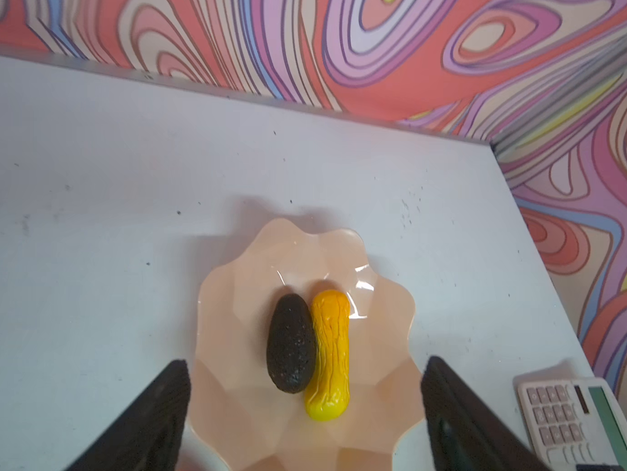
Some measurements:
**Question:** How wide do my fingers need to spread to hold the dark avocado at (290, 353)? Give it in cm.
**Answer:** 4.9

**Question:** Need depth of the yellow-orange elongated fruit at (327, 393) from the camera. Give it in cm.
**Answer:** 29.1

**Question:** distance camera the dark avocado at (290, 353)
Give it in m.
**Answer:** 0.289

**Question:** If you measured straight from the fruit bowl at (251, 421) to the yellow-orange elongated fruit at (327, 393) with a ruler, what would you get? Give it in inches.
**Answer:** 2.9

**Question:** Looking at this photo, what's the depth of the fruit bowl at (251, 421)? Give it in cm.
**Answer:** 28.3

